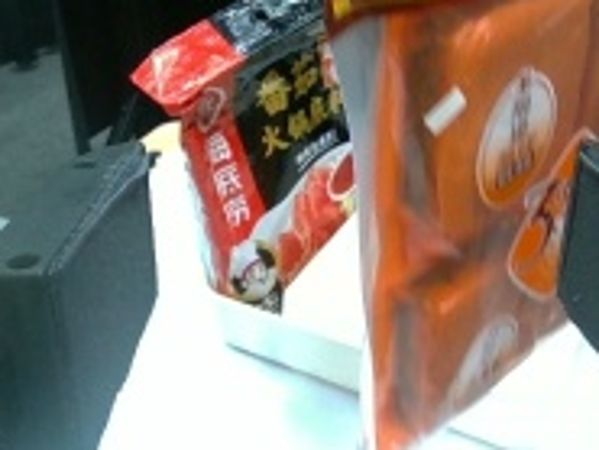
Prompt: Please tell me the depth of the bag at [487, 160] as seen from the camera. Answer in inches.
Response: around 7.0 inches

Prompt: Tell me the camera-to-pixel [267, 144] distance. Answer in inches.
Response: around 16.2 inches

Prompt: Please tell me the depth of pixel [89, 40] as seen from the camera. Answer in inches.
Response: around 61.6 inches

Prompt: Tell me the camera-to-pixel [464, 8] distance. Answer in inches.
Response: around 6.1 inches

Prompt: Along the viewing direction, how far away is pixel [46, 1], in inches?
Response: around 104.5 inches

